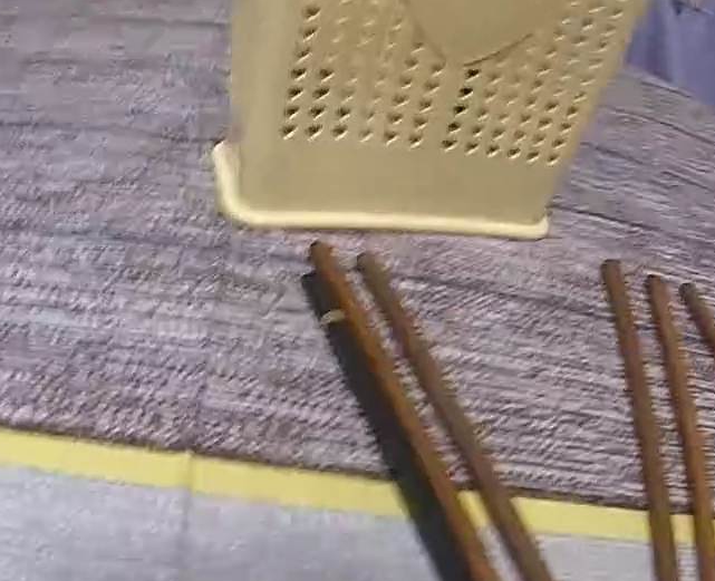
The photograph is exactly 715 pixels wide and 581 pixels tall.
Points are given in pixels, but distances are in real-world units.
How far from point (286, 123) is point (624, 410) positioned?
14.4 cm

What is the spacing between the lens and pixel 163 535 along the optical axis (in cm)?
14.3

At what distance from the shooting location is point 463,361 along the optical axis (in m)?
0.210

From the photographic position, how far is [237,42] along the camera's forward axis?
0.230 meters

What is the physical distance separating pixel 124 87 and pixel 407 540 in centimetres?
26.3

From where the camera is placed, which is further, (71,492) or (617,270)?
(617,270)

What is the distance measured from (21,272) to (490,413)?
152 mm

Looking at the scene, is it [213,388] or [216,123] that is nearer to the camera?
[213,388]

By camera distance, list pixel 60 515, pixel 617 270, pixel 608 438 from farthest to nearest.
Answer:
pixel 617 270 → pixel 608 438 → pixel 60 515

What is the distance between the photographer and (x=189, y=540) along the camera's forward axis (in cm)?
14.3

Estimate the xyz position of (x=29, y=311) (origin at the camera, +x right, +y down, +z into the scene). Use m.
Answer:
(-0.097, 0.003, 0.189)

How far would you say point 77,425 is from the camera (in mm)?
161

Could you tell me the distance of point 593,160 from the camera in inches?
14.38

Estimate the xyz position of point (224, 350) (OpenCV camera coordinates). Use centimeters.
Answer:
(-3.8, 1.7, 19.2)

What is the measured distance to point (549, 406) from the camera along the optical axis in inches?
8.03

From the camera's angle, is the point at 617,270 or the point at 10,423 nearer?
the point at 10,423

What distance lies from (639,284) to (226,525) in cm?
20.5

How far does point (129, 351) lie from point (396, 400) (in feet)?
0.248

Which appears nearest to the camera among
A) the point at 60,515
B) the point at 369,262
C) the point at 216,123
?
the point at 60,515

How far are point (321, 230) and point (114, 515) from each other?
135mm

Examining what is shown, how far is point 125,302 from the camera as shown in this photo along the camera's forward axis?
19.9 centimetres

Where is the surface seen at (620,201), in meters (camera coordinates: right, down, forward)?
(0.134, -0.050, 0.334)

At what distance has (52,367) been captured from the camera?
0.174 metres
